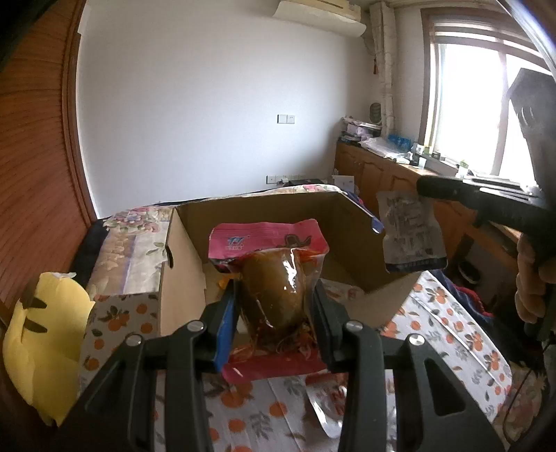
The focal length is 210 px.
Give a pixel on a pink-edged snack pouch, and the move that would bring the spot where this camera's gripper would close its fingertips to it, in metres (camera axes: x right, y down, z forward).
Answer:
(278,278), offset (0.001, -0.011, -0.025)

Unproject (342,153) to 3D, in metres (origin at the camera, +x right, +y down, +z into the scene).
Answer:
(0.679, -0.787, 2.031)

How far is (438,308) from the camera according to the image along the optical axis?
30.0cm

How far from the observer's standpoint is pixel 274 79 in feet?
5.094

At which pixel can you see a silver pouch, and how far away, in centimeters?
[410,233], 17.3 centimeters

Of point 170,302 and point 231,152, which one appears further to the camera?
point 231,152

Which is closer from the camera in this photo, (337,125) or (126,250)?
(126,250)

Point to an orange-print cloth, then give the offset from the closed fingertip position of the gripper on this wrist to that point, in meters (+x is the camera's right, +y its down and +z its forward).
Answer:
(250, 410), offset (-0.029, 0.172, 0.048)

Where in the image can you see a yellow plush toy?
[45, 351]

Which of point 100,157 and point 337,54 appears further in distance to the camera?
point 337,54

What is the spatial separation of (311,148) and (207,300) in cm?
201.5

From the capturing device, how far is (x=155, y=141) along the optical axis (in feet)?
4.950

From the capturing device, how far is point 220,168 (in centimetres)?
186.0

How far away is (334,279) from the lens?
37.1cm

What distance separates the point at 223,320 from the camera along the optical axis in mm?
82

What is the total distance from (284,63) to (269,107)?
460 millimetres

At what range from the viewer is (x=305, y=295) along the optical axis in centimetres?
10.7

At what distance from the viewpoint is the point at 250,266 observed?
11.1 cm

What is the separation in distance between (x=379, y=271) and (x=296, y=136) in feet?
6.176

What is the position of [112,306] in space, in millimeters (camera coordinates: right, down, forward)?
(-283, 131, 271)

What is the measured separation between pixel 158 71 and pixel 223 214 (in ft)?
5.751

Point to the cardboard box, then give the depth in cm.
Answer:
(188, 264), 29.4 cm
